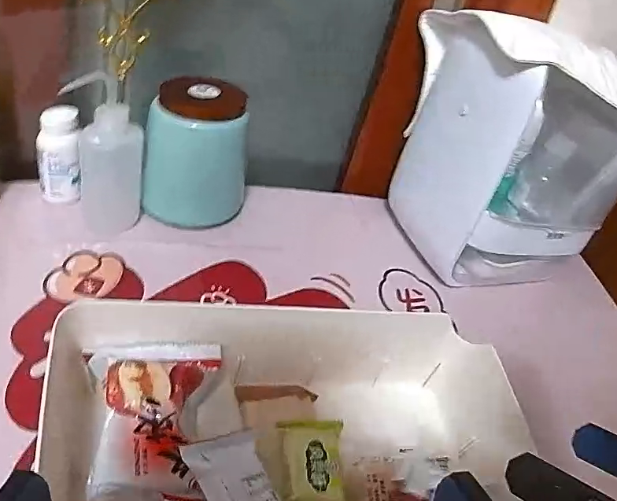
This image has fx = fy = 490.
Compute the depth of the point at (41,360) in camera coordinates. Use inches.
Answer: 12.8 inches
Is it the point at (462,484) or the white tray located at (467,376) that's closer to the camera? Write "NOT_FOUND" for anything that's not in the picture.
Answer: the point at (462,484)
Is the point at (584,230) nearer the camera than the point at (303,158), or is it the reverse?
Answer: the point at (584,230)
